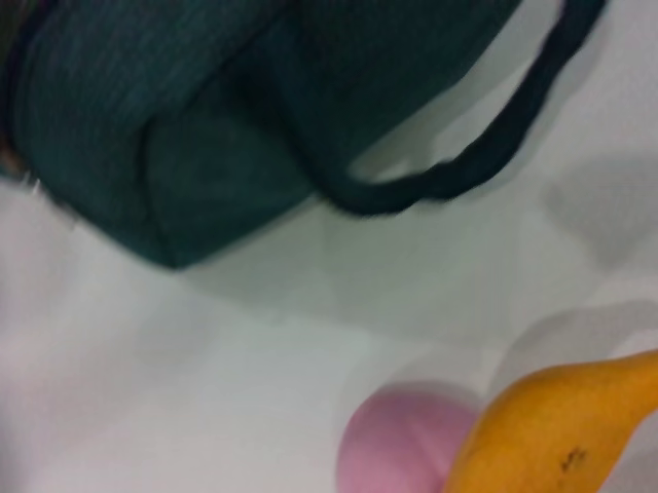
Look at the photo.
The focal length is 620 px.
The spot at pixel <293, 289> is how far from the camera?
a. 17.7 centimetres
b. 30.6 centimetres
b

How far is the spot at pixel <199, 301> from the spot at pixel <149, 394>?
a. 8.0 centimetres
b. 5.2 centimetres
b

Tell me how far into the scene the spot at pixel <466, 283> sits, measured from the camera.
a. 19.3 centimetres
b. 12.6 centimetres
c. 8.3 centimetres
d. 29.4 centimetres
d

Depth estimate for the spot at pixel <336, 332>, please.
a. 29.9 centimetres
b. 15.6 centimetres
a

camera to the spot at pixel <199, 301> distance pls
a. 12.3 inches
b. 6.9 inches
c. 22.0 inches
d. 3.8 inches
a

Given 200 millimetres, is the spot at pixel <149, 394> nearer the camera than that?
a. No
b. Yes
a

